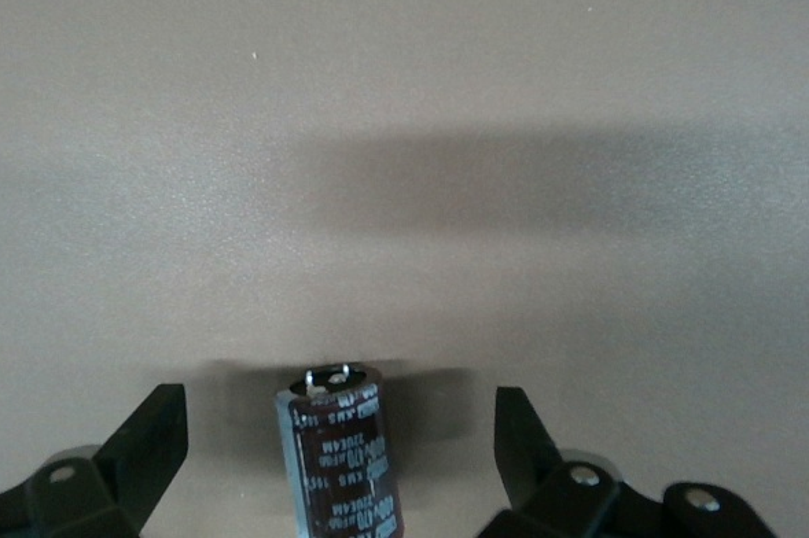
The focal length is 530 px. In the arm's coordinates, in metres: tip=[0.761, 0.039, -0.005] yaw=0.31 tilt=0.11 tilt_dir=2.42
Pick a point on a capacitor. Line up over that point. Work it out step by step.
Capacitor: pixel (331, 420)
Going straight down, the gripper lands at: (340, 415)
Gap right in the image ≈ 0.002 m
Gap up in the image ≈ 0.010 m
Image right, in the arm's axes = (cos(yaw), sin(yaw)) = (cos(0.31), sin(0.31)) = (0.952, 0.305)
Image up, in the arm's axes = (-sin(yaw), cos(yaw)) = (-0.305, 0.952)
Move = gap right × image right + gap up × image up = 0.002 × (0.952, 0.305) + 0.010 × (-0.305, 0.952) = (-0.001, 0.010) m
Goal = tip + move = (0.761, 0.039) + (-0.001, 0.010) = (0.760, 0.049) m
Distance to move = √((-0.001)² + 0.010²) = 0.010 m
Lined up before moving (within 0.02 m)? 0.010 < 0.02, so yes
